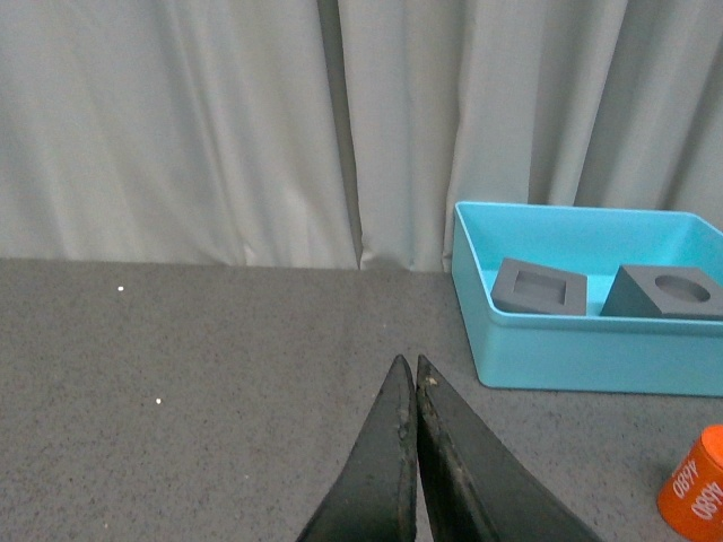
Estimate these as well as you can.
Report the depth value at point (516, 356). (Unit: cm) 42.2 cm.
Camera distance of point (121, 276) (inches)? 24.2 in.
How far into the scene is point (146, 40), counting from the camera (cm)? 49.4 cm.
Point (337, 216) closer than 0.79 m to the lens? Yes.
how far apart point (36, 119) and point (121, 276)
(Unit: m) 0.214 m.
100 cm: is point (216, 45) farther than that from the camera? No.
